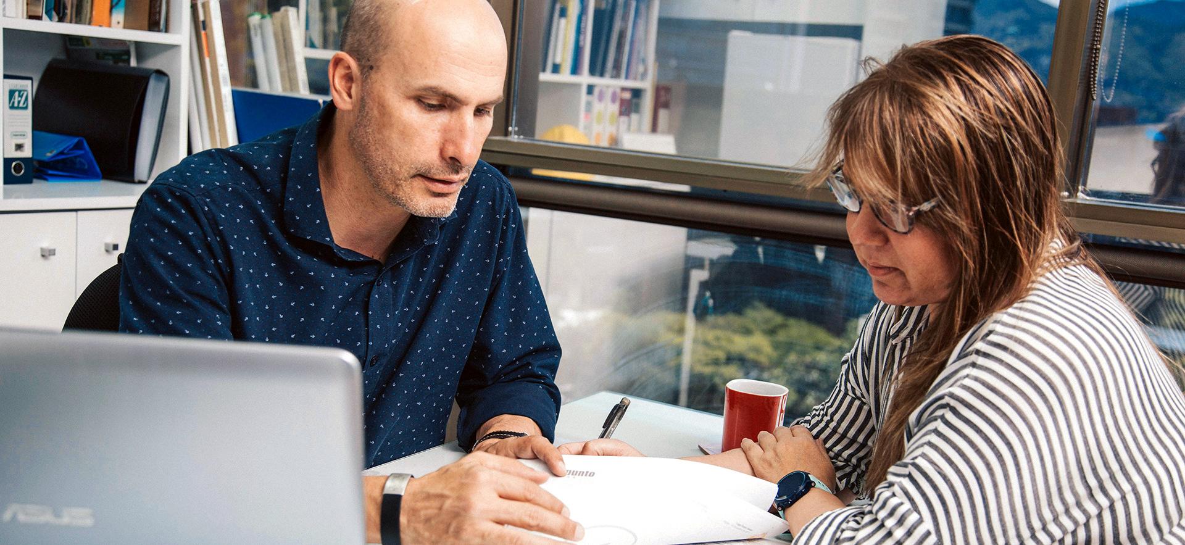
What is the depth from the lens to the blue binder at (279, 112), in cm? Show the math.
Edge pixels: (233, 103), (326, 103)
Physical size across the view ≈ 26.0 cm
Size in the image = 326 - 233 = 93 px
Focal length ≈ 950 px
Depth = focal length × physical size / size in the image = 950 × 26.0 / 93 = 265.6 cm
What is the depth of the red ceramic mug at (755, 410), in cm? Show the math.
Edge pixels: (738, 379), (738, 448)
Physical size across the view ≈ 9.7 cm
Size in the image = 448 - 379 = 69 px
Depth = focal length × physical size / size in the image = 950 × 9.7 / 69 = 133.6 cm
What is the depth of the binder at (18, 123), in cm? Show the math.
Edge pixels: (18, 76), (18, 183)
Physical size across the view ≈ 25.9 cm
Size in the image = 183 - 76 = 107 px
Depth = focal length × physical size / size in the image = 950 × 25.9 / 107 = 230.0 cm
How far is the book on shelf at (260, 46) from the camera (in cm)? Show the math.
Edge pixels: (254, 12), (266, 91)
Physical size across the view ≈ 23.5 cm
Size in the image = √((266 - 254)² + (91 - 12)²) = 80 px
Depth = focal length × physical size / size in the image = 950 × 23.5 / 80 = 279.1 cm
